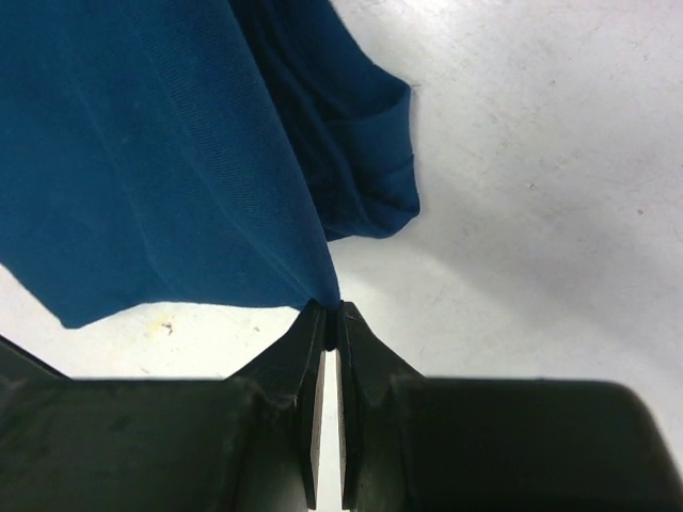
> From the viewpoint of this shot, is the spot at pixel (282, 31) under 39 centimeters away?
yes
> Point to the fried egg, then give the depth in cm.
not in this picture
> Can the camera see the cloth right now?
yes
